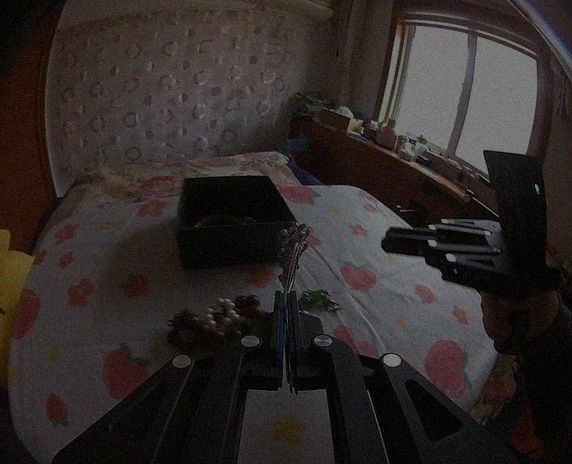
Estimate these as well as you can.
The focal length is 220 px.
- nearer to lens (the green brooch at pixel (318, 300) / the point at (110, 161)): The green brooch at pixel (318, 300).
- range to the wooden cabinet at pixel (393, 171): 1.273 m.
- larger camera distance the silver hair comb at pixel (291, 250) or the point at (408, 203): The point at (408, 203).
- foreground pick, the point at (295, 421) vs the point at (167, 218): The point at (295, 421).
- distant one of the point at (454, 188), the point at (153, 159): The point at (153, 159).
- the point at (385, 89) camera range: 1.466 m.
